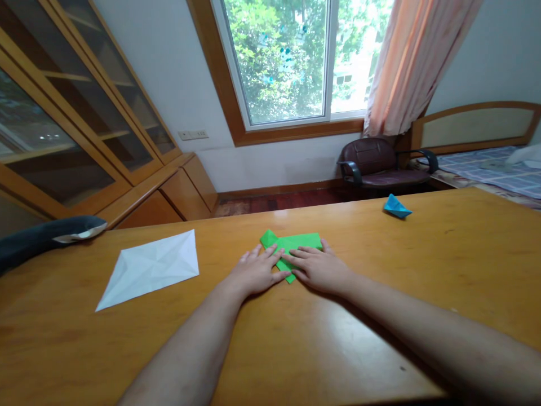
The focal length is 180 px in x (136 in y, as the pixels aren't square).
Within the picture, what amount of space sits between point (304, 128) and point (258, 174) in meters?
0.69

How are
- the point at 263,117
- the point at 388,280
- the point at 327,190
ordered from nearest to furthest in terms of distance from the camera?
the point at 388,280, the point at 327,190, the point at 263,117

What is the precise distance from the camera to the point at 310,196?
190.7 centimetres

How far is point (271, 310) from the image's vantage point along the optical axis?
1.075 ft

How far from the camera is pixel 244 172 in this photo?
180.0 cm

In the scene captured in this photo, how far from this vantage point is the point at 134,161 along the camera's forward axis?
154.8cm

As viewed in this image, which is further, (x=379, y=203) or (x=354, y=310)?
(x=379, y=203)

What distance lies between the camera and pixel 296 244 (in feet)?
1.49

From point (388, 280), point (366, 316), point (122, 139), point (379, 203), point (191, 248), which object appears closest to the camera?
point (366, 316)

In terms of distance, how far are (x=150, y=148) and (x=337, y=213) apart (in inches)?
51.44

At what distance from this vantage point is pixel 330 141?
5.508 feet

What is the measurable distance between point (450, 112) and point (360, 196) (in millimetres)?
1145

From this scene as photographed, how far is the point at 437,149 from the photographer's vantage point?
5.355ft

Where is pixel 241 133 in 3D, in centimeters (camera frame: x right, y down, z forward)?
(-24.7, -79.4, 152.7)

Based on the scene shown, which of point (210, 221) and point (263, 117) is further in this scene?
point (263, 117)

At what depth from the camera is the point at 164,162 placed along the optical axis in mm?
1302

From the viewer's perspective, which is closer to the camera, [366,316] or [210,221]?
[366,316]

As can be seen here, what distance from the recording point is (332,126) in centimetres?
158.1

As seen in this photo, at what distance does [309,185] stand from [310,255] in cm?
165.8

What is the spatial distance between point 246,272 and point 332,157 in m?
1.77

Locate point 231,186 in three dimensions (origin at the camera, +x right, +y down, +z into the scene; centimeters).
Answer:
(-41.9, -23.4, 192.0)

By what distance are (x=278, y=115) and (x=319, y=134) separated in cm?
384.7

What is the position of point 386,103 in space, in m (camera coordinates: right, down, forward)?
(0.917, -1.053, 1.375)
